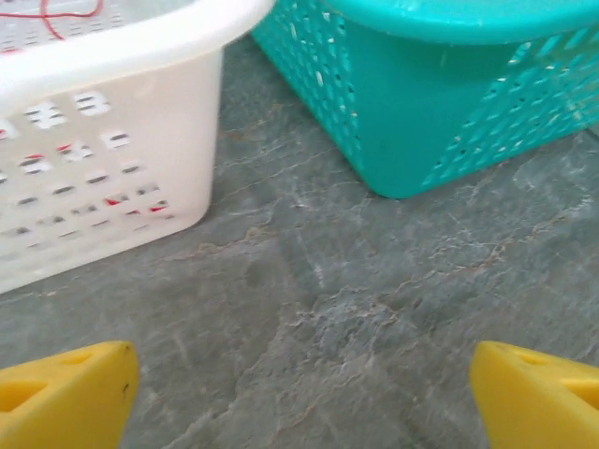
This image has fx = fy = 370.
Prompt: Estimate the camera's range to the teal basket @ (x=429, y=91).
a) 0.103 m b) 0.294 m c) 0.174 m
Response: a

Prompt: Where does the white basket @ (x=109, y=111) sit laterally compared with the fingertips?
a) 0.048 m to the right b) 0.048 m to the left
Response: b

Prompt: left/right + up/down from the gripper's centerline to the teal basket @ (x=429, y=91)
a) 0.035 m to the right and 0.061 m down b) 0.035 m to the right and 0.061 m up c) 0.035 m to the left and 0.061 m up d) 0.035 m to the left and 0.061 m down
Response: b

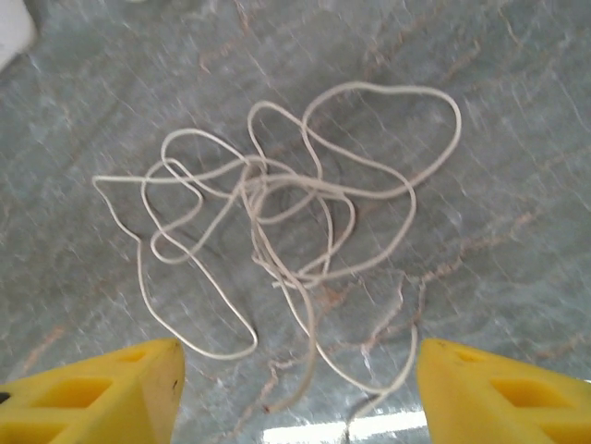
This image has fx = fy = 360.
Prompt: Estimate the camera's range to the white basket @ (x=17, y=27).
a) 0.460 m b) 0.054 m c) 0.225 m d) 0.110 m
Response: c

Prompt: Where does the white basket sit laterally compared with the fingertips?
a) 0.177 m to the left b) 0.177 m to the right
Response: a

